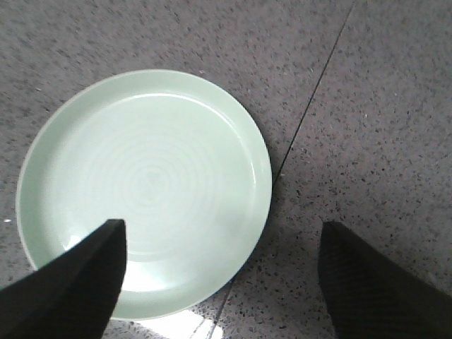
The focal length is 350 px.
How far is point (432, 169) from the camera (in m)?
0.27
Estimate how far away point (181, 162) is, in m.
0.28
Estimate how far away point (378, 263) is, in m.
0.09
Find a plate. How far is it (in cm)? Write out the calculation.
Location: (152, 148)
Endpoints: (44, 125), (249, 255)
Apparent size = sqrt((249 - 44)^2 + (255 - 125)^2) = 243 px
Real size ≈ 19.2 cm
Distance = focal length * real size / apparent size = 350 * 19.2 / 243 = 27.7 cm
